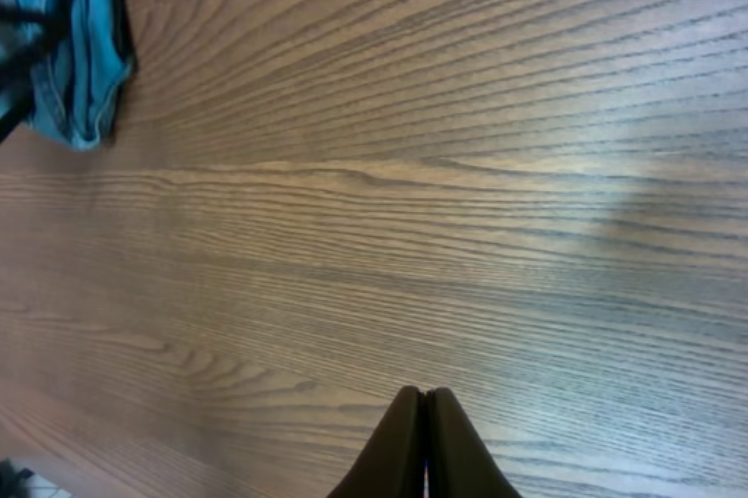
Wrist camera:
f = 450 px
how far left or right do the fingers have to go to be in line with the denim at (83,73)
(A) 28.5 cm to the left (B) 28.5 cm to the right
A
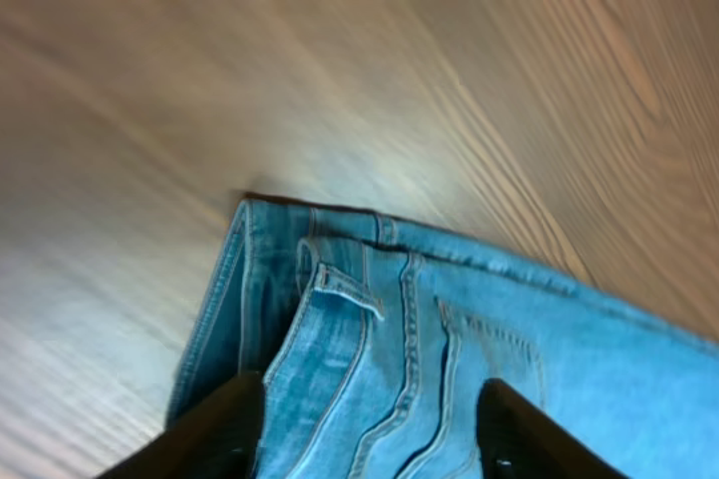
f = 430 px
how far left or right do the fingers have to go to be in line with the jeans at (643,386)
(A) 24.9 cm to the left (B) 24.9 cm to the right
B
